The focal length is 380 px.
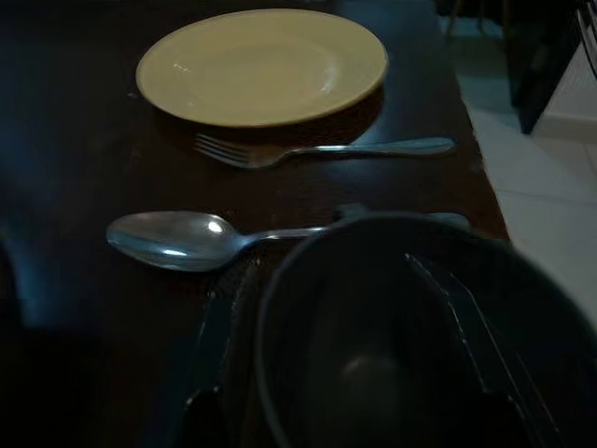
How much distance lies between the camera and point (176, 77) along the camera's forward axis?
0.303 meters

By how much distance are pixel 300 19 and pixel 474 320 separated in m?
0.354

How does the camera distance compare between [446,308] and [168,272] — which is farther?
[168,272]

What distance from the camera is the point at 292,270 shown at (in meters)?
0.114

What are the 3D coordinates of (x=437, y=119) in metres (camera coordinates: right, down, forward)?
(0.099, -0.076, 0.279)

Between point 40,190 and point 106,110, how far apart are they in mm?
89

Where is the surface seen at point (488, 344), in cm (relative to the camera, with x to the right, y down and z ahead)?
(3.6, 2.3, 7.3)

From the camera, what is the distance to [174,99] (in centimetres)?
27.3

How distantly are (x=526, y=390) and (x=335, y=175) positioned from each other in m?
0.189

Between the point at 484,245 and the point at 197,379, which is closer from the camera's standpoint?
the point at 197,379

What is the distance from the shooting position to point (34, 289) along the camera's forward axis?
0.194 m

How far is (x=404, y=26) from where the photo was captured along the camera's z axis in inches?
14.60

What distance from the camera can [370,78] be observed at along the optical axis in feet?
0.909

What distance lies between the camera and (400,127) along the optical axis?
273 millimetres

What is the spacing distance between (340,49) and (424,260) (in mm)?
266

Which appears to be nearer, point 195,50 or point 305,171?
point 305,171

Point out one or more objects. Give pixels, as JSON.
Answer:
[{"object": "spoon", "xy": [201, 238]}]

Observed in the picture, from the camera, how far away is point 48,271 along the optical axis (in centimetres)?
20.1
